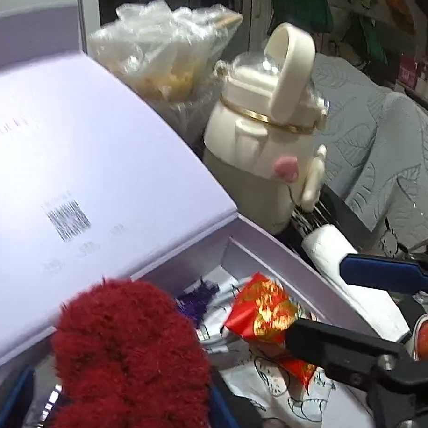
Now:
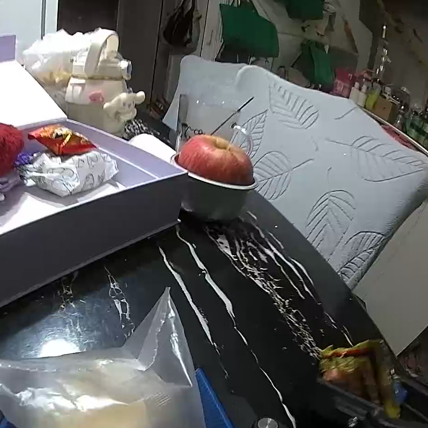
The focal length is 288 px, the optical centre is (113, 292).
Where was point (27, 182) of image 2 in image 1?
hidden
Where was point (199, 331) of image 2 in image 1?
out of view
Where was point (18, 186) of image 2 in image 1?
hidden
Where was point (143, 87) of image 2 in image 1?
hidden
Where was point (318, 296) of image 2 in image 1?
out of view
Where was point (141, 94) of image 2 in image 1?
[324, 151]
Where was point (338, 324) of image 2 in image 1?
out of view
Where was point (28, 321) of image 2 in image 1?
out of view
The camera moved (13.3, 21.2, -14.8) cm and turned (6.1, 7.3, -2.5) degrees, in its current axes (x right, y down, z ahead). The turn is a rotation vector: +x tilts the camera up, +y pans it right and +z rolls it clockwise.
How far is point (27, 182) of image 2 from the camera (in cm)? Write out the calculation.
Same point in image 1: hidden, so can't triangulate
Estimated depth ≈ 31.4 cm
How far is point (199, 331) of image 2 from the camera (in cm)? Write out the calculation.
Same point in image 1: out of view, so can't triangulate
Estimated depth ≈ 19.7 cm
